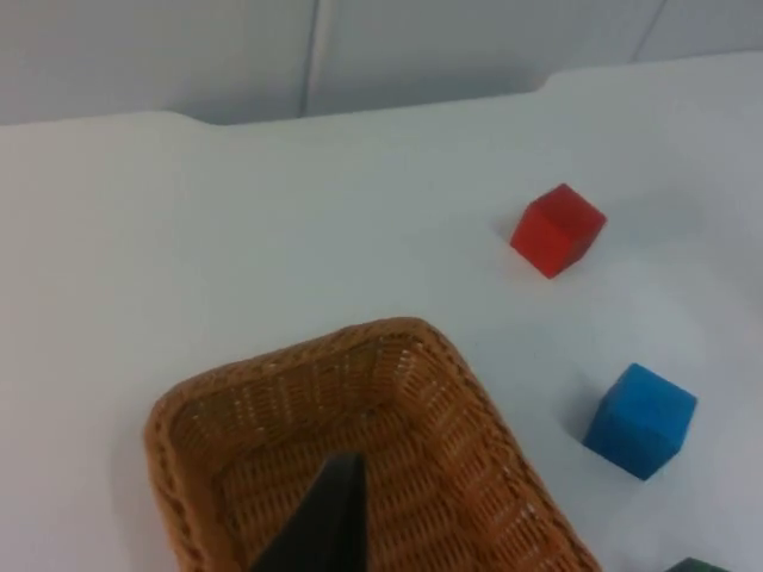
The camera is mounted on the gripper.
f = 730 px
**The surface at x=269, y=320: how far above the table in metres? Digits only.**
0.000

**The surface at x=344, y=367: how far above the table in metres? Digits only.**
0.044

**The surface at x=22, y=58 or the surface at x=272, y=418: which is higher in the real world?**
surface at x=22, y=58

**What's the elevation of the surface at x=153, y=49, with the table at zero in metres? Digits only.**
0.061

